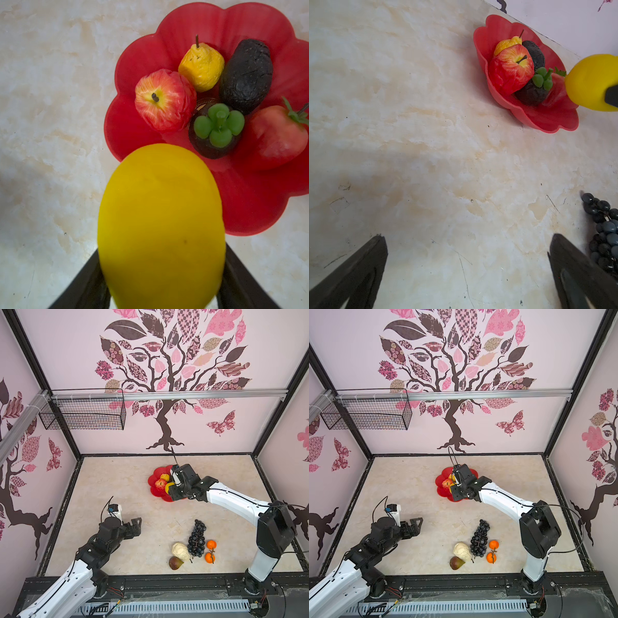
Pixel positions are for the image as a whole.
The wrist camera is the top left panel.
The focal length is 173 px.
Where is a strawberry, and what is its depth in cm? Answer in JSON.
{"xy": [278, 139], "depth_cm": 16.8}
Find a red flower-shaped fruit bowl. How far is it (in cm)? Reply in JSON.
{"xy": [297, 66], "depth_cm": 19.8}
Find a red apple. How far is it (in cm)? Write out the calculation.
Location: (164, 100)
Opposite edges: (143, 77), (187, 122)
Apparent span = sqrt((187 - 143)**2 + (122 - 77)**2) = 63 px
Physical span ~ 6.6 cm
Distance from the camera = focal length * physical span / apparent span = 173 * 6.6 / 63 = 18.1 cm
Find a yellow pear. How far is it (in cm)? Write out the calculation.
Location: (202, 66)
Opposite edges: (185, 54), (218, 80)
Apparent span = sqrt((218 - 185)**2 + (80 - 54)**2) = 42 px
Physical span ~ 4.9 cm
Distance from the camera = focal length * physical span / apparent span = 173 * 4.9 / 42 = 20.2 cm
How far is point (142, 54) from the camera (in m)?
0.22
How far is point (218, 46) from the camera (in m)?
0.23
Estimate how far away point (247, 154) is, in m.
0.20
